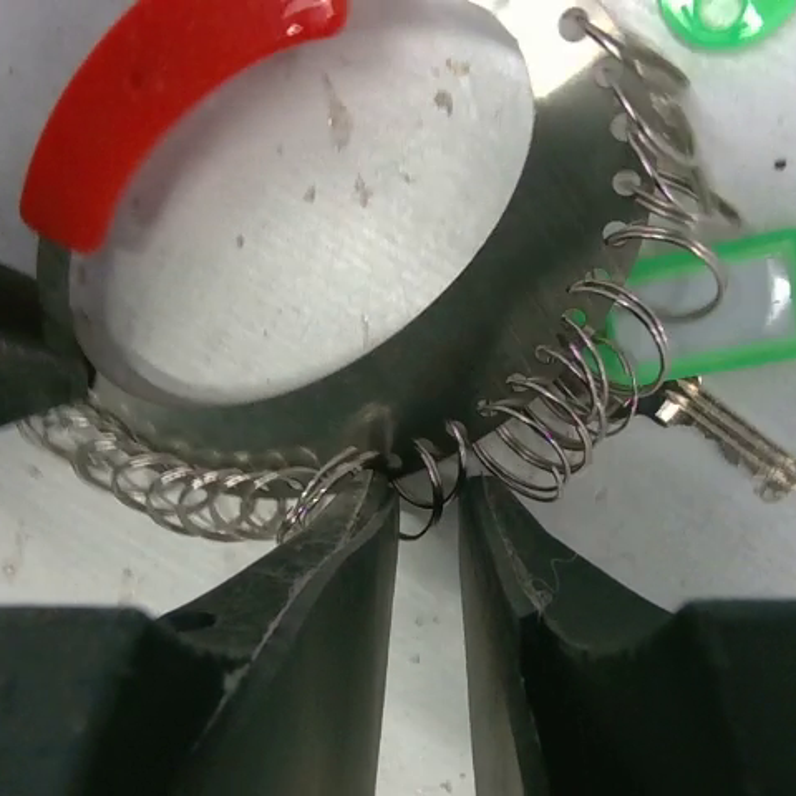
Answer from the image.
Question: After rotating the image a quarter turn to the right, would the green tag at 790,310 sit above or below the curved red segment?
a: above
b: below
Answer: b

Question: If this photo were mirrored horizontally, which would appear on the right, the green tag at 790,310 or the curved red segment?
a: the green tag
b: the curved red segment
Answer: b

Question: A horizontal line sweeps up the photo from the bottom edge. Which of the curved red segment or the green tag at 790,310 does it touch first?
a: the curved red segment
b: the green tag
Answer: b

